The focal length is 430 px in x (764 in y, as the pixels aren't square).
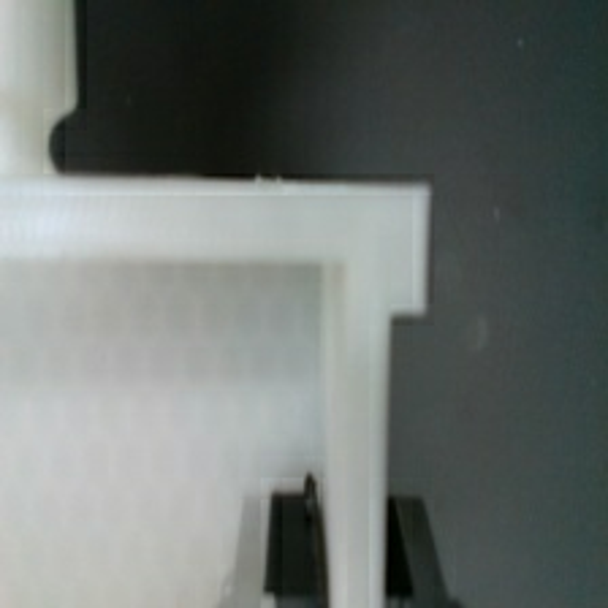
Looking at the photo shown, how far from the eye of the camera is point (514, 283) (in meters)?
0.137

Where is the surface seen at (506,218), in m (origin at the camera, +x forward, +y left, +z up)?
(0.129, -0.060, 0.014)

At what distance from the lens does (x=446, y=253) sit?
0.433ft

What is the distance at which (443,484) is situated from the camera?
16.4 centimetres

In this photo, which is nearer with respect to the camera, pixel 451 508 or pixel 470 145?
pixel 470 145

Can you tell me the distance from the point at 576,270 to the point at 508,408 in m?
0.035

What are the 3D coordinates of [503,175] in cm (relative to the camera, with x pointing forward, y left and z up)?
(12.5, -5.7, 2.0)

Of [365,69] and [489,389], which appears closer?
[365,69]

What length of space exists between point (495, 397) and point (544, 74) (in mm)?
65

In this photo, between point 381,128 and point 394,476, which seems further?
point 394,476

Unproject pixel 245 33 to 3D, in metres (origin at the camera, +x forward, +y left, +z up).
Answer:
(0.108, 0.016, 0.037)

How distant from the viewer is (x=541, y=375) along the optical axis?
0.493ft

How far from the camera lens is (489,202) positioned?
0.127m

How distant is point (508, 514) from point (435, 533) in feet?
0.097

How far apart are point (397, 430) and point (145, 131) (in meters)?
0.100

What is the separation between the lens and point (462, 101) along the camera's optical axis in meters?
0.117

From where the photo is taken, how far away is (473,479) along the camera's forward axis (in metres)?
0.164

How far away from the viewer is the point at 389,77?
0.114 m

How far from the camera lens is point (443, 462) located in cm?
16.0

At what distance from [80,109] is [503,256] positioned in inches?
4.86
